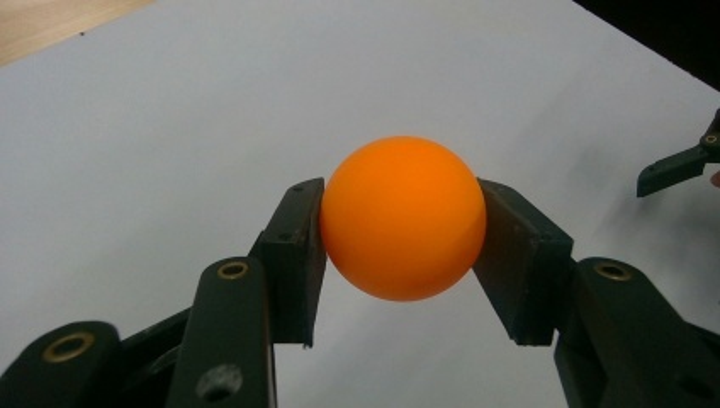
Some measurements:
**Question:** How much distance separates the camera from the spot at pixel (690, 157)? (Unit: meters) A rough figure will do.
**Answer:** I'd estimate 0.23 meters.

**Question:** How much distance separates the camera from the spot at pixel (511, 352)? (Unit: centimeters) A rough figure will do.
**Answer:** Roughly 22 centimeters from the viewpoint.

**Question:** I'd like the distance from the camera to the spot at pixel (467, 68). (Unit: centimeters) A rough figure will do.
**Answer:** It's roughly 32 centimeters from the lens.

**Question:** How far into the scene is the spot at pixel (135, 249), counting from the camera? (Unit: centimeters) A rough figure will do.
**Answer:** Its depth is about 20 centimeters.

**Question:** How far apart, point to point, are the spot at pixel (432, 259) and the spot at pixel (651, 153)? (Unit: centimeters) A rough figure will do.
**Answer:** Looks like 33 centimeters.

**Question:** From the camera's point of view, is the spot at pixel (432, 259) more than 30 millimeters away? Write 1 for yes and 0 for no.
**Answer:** 1

